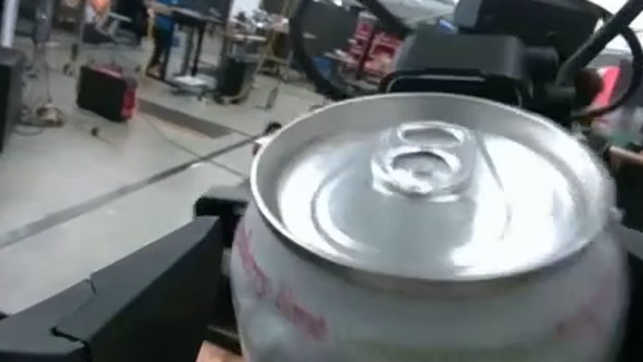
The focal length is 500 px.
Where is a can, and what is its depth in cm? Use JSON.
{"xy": [428, 265], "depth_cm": 6.6}
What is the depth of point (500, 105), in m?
0.09
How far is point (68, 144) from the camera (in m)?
3.65
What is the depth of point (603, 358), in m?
0.07
